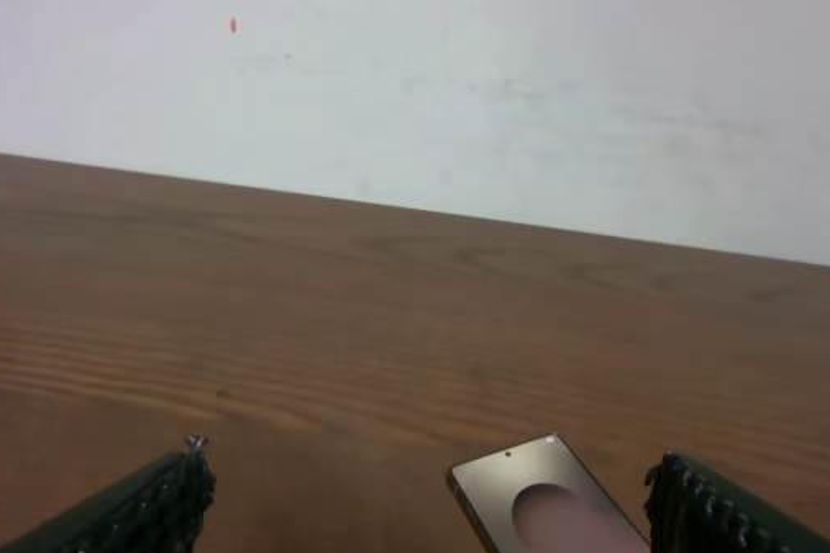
Input: How far does the phone sit to either side of the jaws? Measure in inches.
Output: 2.7 in to the right.
Input: Is the phone higher or lower than the gripper's aim point in the wrist camera, and by what distance? Measure in inches.
Output: 6.2 in down.
